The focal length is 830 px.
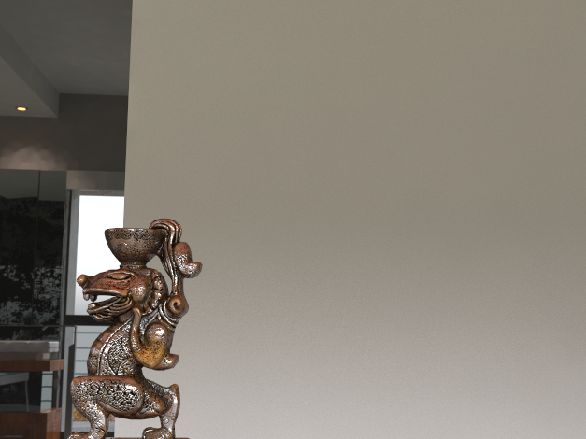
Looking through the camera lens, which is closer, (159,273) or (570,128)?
(159,273)

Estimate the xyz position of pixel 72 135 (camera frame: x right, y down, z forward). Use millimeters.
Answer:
(-735, -278, 2823)

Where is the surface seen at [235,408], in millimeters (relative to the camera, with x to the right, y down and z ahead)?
(-189, 621, 2715)

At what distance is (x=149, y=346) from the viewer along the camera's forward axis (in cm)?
111

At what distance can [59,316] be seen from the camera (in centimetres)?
274

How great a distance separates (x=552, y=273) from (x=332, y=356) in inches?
32.1

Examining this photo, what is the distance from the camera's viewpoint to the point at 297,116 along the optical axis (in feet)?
9.39

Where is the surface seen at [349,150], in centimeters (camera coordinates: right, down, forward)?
(19, -24, 285)

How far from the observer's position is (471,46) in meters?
2.92

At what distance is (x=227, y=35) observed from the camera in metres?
2.89

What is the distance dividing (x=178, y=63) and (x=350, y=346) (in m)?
1.13

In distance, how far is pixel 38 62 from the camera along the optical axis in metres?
2.85

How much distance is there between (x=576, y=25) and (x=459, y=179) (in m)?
0.72

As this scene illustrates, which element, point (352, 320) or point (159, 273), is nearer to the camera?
point (159, 273)

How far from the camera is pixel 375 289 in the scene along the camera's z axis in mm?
2785

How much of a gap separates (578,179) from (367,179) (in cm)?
74

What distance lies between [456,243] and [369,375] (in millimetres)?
539

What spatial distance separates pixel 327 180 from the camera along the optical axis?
9.29ft

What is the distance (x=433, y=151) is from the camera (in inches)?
113

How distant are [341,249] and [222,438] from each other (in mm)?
734
